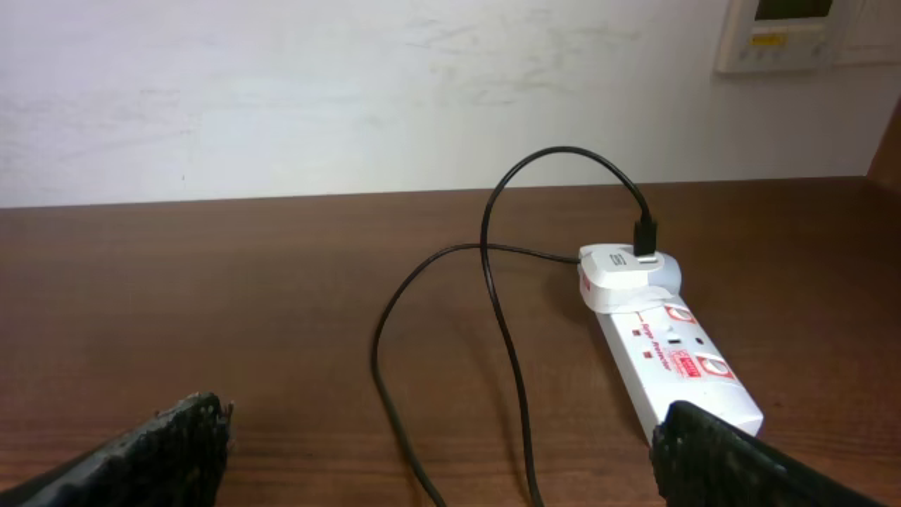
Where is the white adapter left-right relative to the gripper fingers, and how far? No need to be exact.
Right 14 centimeters
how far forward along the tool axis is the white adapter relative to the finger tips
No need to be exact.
Approximately 17 centimeters
